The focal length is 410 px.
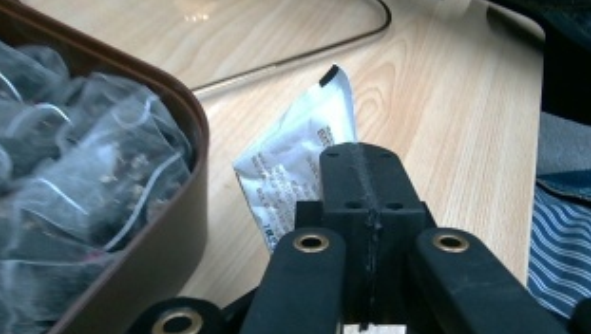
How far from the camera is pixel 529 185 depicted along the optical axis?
25.1cm

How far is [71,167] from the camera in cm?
14.0

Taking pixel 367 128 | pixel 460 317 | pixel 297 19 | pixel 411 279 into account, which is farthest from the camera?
pixel 297 19

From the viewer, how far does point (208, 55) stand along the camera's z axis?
11.03 inches

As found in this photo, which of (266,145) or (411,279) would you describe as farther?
(266,145)

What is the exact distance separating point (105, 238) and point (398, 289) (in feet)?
0.309

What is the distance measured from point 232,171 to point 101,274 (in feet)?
0.376

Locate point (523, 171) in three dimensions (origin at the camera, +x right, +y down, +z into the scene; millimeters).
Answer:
(149, 3, 258)

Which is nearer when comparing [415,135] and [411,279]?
[411,279]

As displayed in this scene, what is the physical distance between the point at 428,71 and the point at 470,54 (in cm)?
5.7

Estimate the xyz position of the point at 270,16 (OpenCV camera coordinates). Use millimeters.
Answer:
(-18, -115, 324)

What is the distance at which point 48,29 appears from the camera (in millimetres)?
176

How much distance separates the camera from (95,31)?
277 mm

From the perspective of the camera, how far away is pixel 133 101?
0.517 ft

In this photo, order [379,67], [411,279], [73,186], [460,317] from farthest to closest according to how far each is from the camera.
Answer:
[379,67], [73,186], [411,279], [460,317]

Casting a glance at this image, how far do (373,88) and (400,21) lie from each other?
0.103 meters

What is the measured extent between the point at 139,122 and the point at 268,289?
109 millimetres

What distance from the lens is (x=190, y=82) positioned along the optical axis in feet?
0.853

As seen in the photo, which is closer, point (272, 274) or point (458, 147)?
point (272, 274)

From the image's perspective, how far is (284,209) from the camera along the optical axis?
142mm

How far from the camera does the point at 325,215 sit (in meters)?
0.088

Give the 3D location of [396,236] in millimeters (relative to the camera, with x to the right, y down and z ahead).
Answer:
(22, 15, 87)

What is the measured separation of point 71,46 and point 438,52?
0.867 ft
